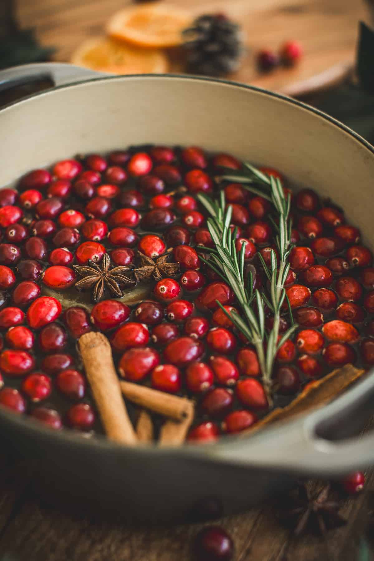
> Determine whether the red cranberry at pixel (138,363) is located at a distance greater than 10 cm from the camera.
yes
> Let me know the depth of the orange slice at pixel (119,57).
The orange slice at pixel (119,57) has a depth from the camera of 57.9 cm.
> Estimate the true distance between the pine cone at pixel (213,45) and the star anise pod at pixel (313,510).
distance from the pine cone at pixel (213,45) to the star anise pod at pixel (313,510) is roughly 35.0 cm
